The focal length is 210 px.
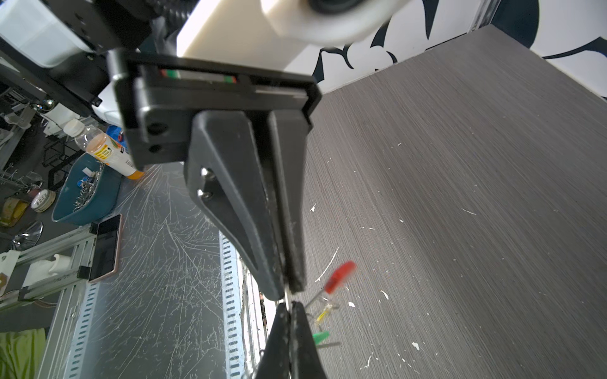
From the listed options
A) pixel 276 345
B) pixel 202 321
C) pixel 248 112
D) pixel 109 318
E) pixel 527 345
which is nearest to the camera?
pixel 276 345

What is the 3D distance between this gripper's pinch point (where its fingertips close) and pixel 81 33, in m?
0.238

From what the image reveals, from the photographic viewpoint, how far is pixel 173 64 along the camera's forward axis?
8.5 centimetres

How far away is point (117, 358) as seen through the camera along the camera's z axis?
43.7cm

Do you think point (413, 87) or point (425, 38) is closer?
point (413, 87)

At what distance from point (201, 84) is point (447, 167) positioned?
507 mm

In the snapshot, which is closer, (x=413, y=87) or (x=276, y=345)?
(x=276, y=345)

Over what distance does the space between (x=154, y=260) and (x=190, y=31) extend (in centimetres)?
56.8

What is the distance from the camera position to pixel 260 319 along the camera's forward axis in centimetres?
40.1

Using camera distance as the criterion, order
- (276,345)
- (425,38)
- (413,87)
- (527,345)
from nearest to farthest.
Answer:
(276,345) < (527,345) < (413,87) < (425,38)

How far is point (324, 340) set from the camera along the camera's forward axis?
0.363 metres

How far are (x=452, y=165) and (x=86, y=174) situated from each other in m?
1.051

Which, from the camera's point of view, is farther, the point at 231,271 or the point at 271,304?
the point at 231,271

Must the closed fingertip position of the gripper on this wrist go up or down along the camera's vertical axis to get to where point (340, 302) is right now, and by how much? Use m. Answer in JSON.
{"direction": "down", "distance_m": 0.137}

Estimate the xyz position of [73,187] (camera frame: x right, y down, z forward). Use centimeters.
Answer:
(-68.1, -1.4, 66.9)

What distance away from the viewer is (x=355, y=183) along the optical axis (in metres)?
0.478

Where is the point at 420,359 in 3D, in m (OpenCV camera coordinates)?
(0.200, 0.239, 0.322)

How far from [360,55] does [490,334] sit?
67.3cm

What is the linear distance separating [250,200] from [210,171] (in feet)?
0.093

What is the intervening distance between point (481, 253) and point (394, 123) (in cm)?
30.9

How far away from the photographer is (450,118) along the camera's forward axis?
487mm

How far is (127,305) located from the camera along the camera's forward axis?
1.591ft

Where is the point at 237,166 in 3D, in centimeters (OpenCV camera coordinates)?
(-2.2, -1.0, 8.8)

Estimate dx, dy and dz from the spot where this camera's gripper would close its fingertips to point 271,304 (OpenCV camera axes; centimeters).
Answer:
(-3.3, 15.2, 31.4)

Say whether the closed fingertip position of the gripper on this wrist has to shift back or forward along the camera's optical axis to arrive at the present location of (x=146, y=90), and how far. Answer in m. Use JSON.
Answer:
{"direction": "back", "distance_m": 0.018}

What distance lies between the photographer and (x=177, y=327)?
0.434m

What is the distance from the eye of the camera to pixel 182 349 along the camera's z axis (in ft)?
1.352
